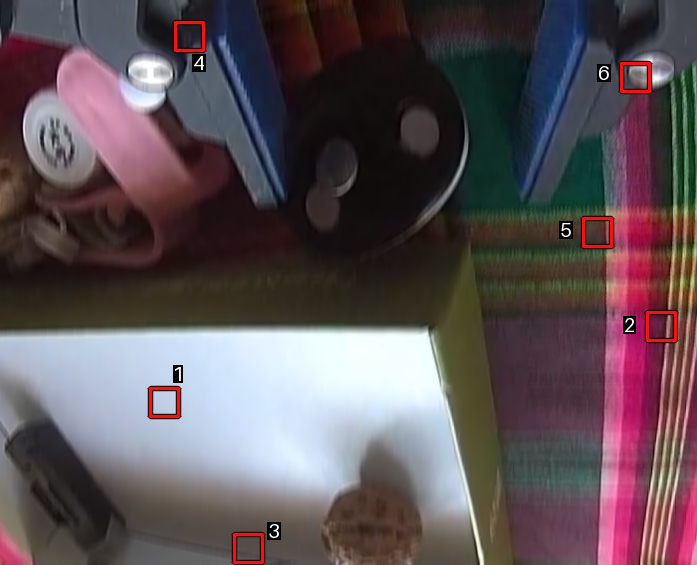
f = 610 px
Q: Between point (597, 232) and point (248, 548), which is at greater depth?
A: The more distant is point (248, 548).
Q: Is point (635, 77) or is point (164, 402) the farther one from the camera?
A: Point (164, 402) sits farther back.
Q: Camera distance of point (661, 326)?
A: It's roughly 133 mm from the lens.
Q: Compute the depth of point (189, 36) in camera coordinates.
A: Close to 78 mm.
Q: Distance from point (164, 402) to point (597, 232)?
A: About 152 mm.
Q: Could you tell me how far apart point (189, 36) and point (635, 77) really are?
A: I get 62 mm.
